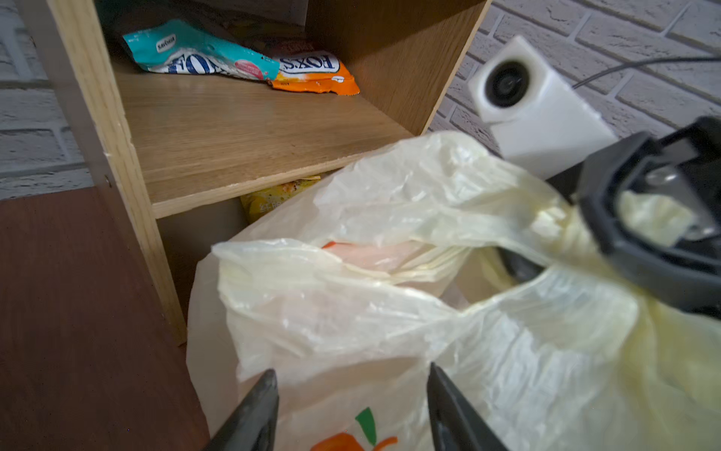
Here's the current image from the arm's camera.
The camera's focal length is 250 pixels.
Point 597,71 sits 18.9 inches from the camera.
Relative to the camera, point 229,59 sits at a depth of 9.9 inches.
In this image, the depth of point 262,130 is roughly 9.1 inches.
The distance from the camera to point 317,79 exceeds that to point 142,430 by 4.8 inches.
